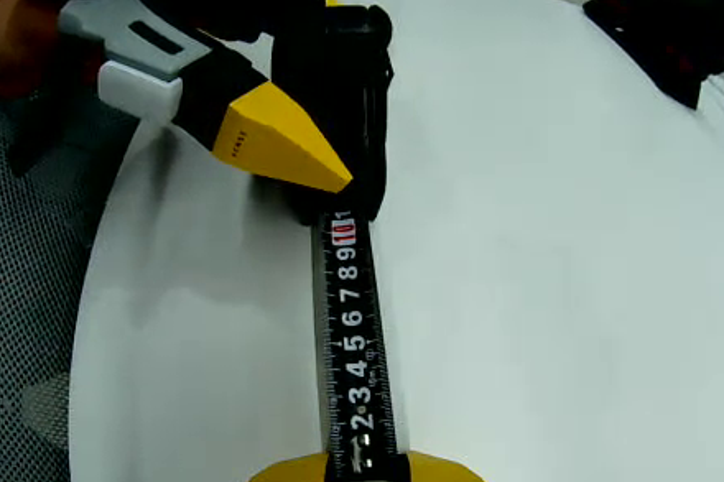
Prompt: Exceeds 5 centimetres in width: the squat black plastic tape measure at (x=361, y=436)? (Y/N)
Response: N

